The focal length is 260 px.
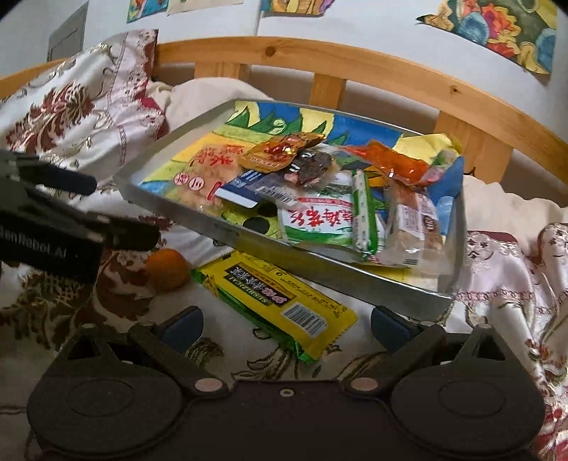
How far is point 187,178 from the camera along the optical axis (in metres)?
0.24

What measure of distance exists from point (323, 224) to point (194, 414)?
176 millimetres

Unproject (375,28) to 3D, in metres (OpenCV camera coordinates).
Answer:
(0.144, -0.352, 0.304)

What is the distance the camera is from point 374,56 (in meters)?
0.28

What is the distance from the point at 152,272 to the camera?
18.1cm

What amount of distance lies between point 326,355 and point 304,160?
0.609 ft

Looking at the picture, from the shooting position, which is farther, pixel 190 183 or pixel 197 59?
pixel 197 59

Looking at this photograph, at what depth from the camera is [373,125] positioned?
1.073ft

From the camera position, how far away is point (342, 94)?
0.34 metres

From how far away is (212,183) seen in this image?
24.3 cm

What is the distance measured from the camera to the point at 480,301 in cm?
16.7

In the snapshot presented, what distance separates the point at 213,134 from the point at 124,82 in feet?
0.84

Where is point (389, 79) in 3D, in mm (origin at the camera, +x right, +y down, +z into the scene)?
(139, -225, 291)

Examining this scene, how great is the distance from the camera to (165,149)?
31.9 centimetres

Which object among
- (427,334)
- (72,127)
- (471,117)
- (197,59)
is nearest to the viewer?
(427,334)

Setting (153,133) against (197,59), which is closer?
(153,133)

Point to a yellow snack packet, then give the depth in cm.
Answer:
(280, 301), 16.8 cm

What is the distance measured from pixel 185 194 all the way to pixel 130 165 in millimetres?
117
